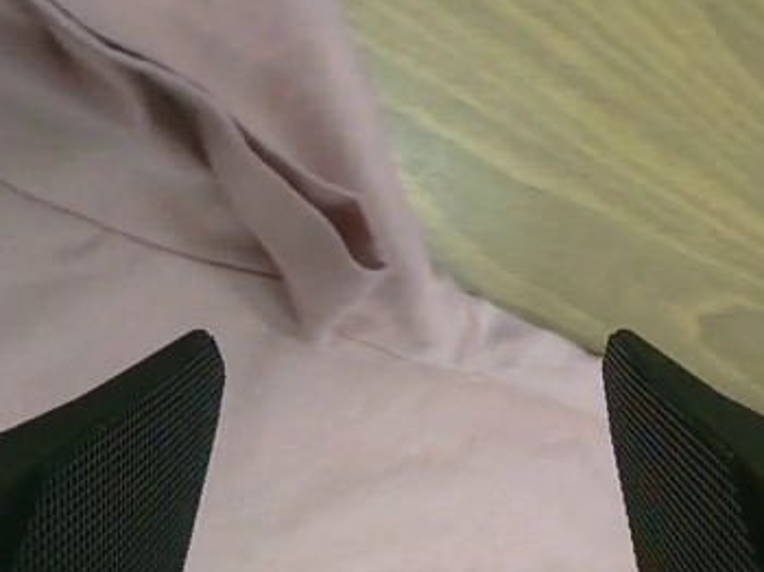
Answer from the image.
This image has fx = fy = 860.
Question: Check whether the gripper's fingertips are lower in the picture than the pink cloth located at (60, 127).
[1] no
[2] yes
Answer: [2]

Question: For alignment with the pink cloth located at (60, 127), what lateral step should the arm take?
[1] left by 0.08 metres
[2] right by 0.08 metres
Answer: [1]

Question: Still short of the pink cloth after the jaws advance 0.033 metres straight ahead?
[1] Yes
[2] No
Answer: [1]

